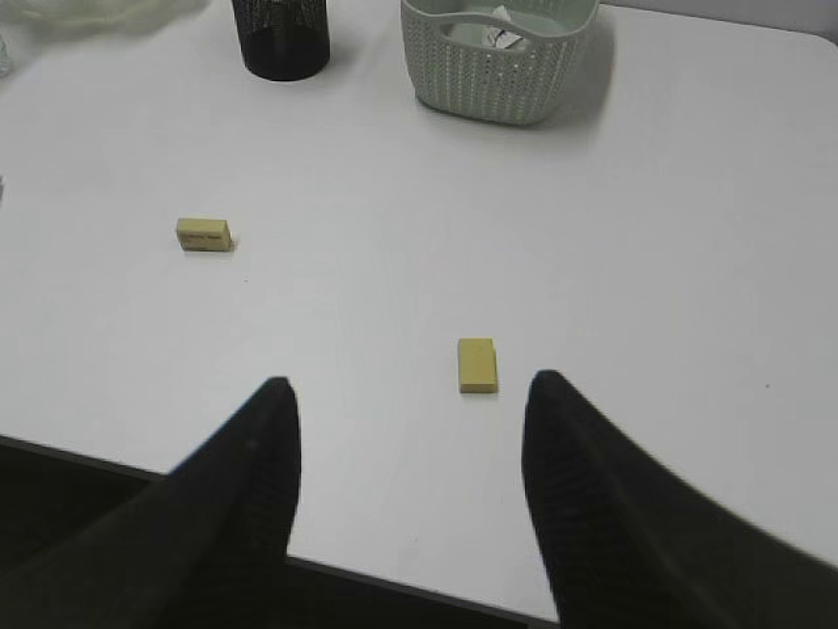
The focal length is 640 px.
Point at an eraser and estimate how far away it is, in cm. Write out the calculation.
Pixel: (478, 366)
Edge pixels: (477, 338), (477, 392)
Size in pixels = 392 − 338 = 54 px
True size ≈ 3.3 cm
Depth = focal length × true size / size in pixels = 640 × 3.3 / 54 = 39.1 cm
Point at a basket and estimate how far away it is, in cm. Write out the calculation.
Pixel: (464, 77)
Edge pixels: (407, 62), (578, 62)
Size in pixels = 578 − 407 = 171 px
True size ≈ 13.1 cm
Depth = focal length × true size / size in pixels = 640 × 13.1 / 171 = 49.0 cm
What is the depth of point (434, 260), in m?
0.437
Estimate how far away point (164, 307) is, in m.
0.408
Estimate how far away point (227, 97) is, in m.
0.541
